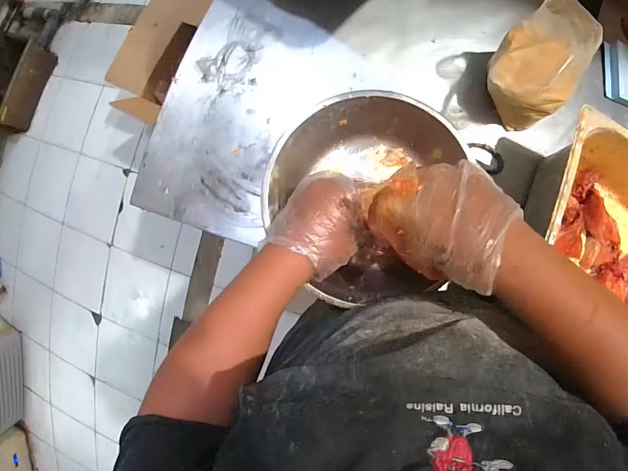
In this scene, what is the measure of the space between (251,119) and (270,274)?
0.802ft

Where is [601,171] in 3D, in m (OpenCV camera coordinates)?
(0.419, -0.102, 0.450)

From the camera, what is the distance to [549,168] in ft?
1.546

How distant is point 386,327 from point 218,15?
50.2cm

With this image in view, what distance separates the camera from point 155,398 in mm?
347

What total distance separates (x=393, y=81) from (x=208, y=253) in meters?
1.114

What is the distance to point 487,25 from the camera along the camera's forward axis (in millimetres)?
510

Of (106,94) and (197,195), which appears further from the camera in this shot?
(106,94)

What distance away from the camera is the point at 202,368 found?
13.61 inches

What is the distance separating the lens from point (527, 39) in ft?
1.259

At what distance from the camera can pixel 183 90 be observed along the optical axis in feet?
1.694

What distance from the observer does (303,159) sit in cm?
47.0

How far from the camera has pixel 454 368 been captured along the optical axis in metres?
0.253

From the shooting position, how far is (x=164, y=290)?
1.442m

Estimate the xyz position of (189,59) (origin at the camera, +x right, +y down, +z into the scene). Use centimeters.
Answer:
(-19.8, -26.0, 51.7)

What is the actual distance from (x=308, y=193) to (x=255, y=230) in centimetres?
13.4

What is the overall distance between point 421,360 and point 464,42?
0.486 m

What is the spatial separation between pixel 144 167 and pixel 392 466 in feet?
1.648

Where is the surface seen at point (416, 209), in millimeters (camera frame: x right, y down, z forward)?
(88, -23, 323)
